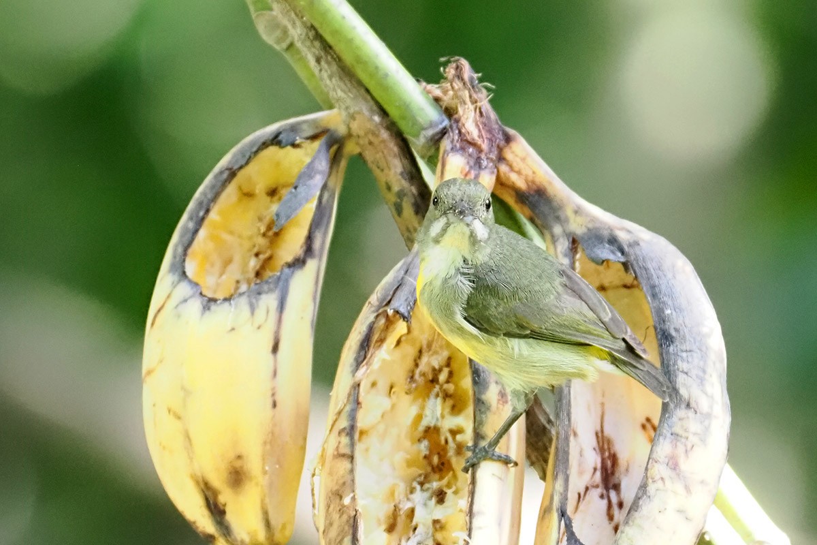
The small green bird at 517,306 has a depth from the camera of 0.292 metres.
